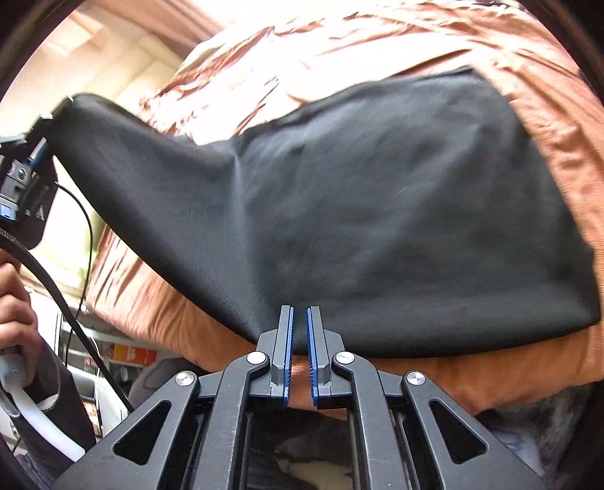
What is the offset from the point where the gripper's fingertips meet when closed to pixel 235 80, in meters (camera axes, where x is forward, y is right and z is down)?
(0.375, -0.179, -0.522)

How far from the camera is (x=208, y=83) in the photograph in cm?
65.4

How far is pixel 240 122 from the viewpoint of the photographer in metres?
0.384

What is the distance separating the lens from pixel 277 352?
0.268ft

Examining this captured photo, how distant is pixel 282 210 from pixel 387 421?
6.53 inches

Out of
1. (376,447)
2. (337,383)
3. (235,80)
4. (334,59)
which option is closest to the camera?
(376,447)

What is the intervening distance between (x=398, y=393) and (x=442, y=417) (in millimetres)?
19

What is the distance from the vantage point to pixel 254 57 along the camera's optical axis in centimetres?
53.1

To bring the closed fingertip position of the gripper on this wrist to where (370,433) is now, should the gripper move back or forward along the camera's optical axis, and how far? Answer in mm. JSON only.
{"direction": "back", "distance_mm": 86}

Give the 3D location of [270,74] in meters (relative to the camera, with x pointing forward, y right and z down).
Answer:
(0.413, -0.064, -0.410)

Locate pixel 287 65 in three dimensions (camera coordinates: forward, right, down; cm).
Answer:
(38.8, -2.5, -41.4)

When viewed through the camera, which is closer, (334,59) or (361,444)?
(361,444)

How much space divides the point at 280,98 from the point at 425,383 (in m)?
0.435

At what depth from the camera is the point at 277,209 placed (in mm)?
189

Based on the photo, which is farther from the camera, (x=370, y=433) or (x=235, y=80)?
(x=235, y=80)

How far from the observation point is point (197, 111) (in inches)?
21.33

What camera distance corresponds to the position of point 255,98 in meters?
0.400

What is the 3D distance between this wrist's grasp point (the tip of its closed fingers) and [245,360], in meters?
0.058

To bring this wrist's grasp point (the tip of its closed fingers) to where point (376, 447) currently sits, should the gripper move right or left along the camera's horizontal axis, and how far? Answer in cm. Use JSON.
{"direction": "right", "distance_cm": 1.7}

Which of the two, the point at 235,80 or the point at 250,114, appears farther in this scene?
the point at 235,80

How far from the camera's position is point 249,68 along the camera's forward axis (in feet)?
1.650

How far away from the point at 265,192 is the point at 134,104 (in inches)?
62.78

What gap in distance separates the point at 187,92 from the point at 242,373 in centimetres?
106.1

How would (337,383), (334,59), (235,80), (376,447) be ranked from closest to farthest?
(376,447) → (337,383) → (334,59) → (235,80)

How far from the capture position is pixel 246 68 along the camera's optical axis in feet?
1.685

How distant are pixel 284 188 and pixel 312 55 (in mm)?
386

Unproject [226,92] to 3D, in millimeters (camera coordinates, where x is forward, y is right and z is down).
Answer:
(494, -194, -434)
